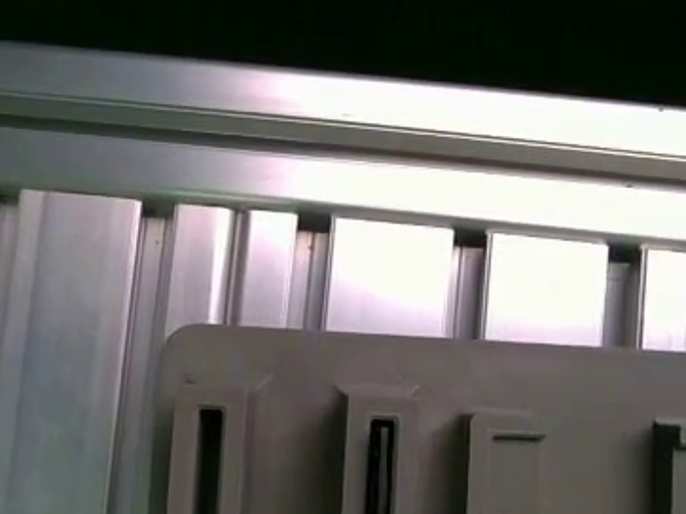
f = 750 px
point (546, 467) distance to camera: 17.8 centimeters.
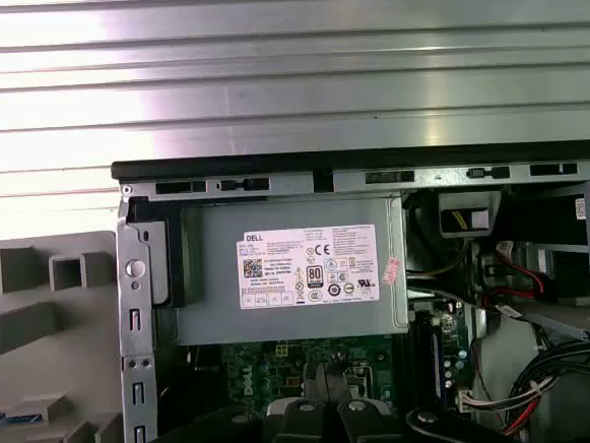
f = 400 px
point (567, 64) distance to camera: 38.9 centimeters.
